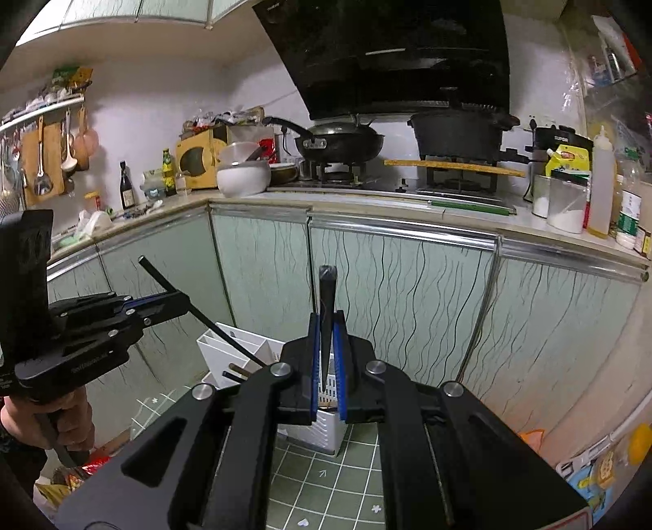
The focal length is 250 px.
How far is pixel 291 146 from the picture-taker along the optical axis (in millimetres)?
1244

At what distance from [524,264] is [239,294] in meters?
0.927

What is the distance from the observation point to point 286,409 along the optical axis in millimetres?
66

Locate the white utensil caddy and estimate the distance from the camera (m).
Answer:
(220, 354), 0.336 m

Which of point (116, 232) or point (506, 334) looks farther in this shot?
point (116, 232)

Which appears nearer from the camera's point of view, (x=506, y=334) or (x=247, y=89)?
(x=506, y=334)

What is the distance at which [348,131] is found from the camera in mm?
699

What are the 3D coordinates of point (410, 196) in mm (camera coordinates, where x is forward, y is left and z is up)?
(559, -207, 153)

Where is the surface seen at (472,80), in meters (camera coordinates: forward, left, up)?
(0.589, -0.524, 0.633)

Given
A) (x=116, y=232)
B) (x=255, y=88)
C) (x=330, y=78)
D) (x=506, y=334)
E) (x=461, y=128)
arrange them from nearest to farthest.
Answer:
(x=506, y=334)
(x=461, y=128)
(x=116, y=232)
(x=330, y=78)
(x=255, y=88)

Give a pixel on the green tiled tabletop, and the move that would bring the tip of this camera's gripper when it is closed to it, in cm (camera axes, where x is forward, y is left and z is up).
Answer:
(358, 457), offset (19.3, -5.8, -29.3)

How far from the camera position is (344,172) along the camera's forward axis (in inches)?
35.04

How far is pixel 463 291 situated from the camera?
47.1 centimetres

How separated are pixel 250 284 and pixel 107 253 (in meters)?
0.519

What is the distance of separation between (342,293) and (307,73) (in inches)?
35.87

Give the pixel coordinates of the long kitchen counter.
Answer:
(407, 211)

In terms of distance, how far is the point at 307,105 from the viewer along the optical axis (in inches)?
40.07

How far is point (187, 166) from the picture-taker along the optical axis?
3.616 feet

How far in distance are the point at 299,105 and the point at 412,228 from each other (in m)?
1.021

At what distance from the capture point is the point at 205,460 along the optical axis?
46mm
